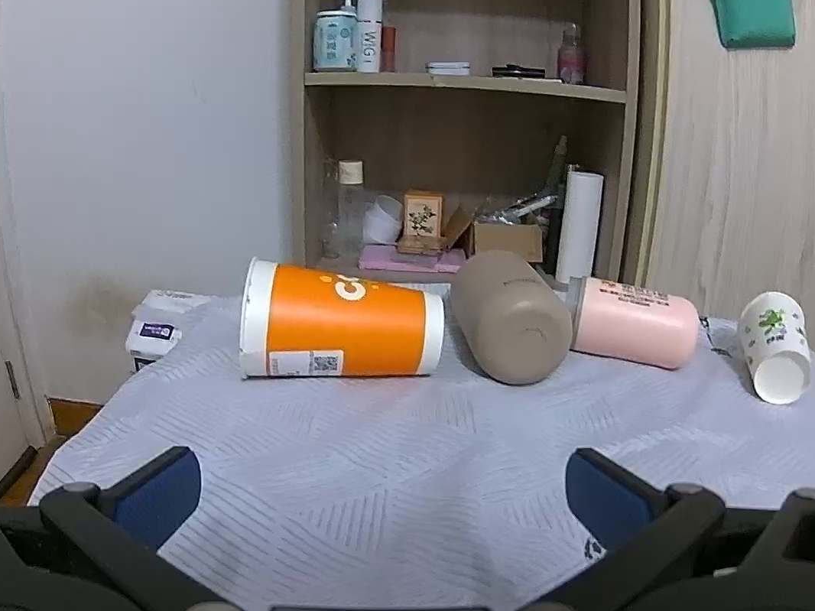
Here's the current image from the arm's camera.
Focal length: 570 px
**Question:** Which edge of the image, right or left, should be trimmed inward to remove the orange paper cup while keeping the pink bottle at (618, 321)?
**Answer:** left

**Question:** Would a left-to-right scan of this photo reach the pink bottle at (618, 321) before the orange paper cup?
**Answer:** no

